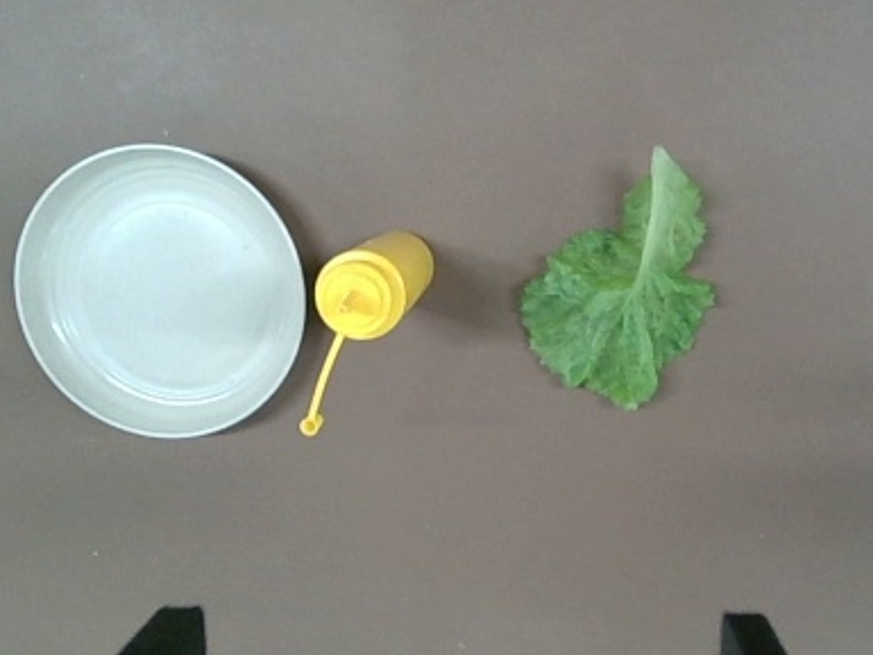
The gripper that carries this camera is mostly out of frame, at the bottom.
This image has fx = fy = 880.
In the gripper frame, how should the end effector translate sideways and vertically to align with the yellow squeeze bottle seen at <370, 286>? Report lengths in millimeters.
left: 67 millimeters, up: 40 millimeters

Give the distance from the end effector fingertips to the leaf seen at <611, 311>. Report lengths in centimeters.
42.3 centimeters

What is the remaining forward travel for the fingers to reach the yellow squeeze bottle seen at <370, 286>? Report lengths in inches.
11.4 inches

